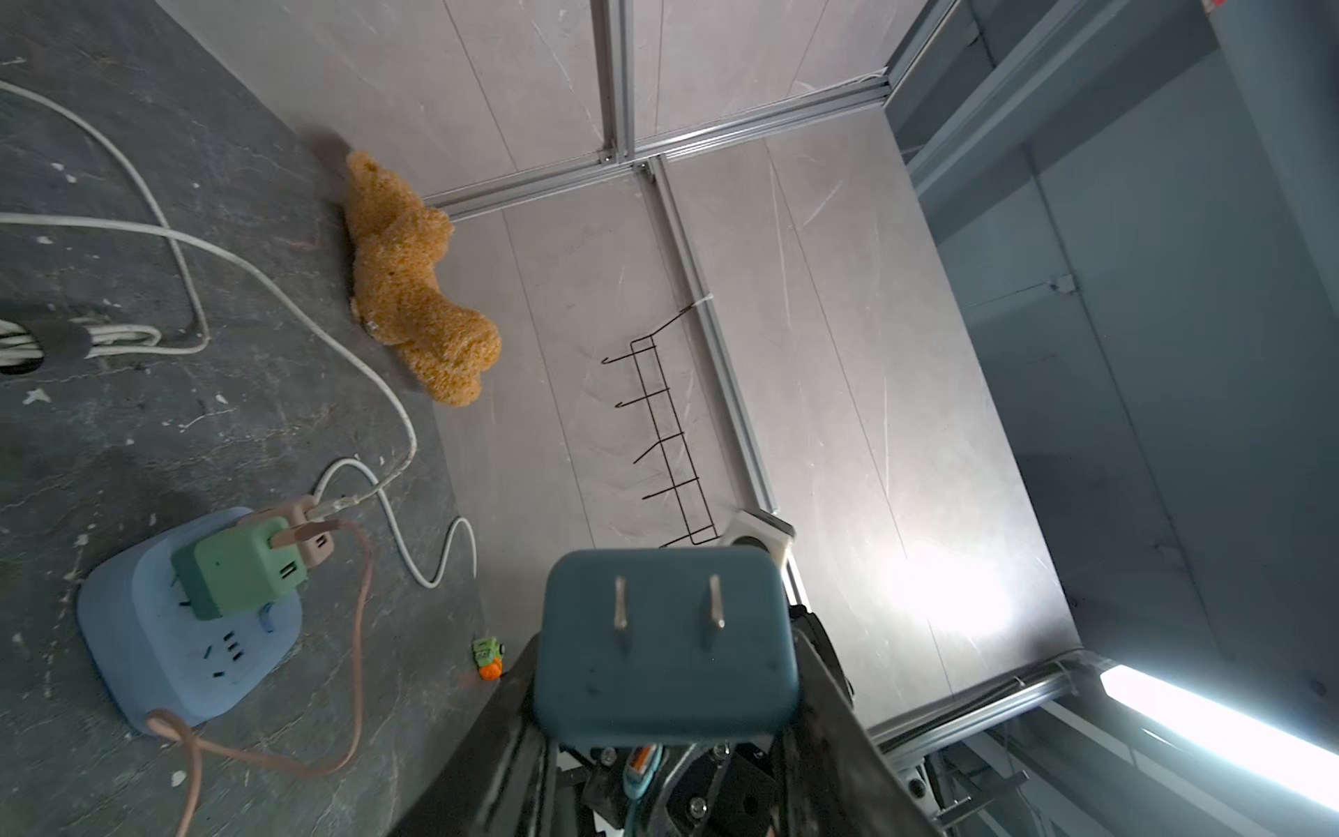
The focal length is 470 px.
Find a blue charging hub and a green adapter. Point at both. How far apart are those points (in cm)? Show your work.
Blue charging hub: pixel (178, 664), depth ≈ 24.1 cm
Green adapter: pixel (234, 573), depth ≈ 25.3 cm
Difference across the image ≈ 4.4 cm
Depth difference = 25.3 - 24.1 = 1.2 cm
Distance = √(difference across the image² + depth difference²) = √(4.4² + 1.2²) = 4.6 cm
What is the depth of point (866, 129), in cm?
89.0
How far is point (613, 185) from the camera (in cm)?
85.5
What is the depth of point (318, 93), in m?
0.553
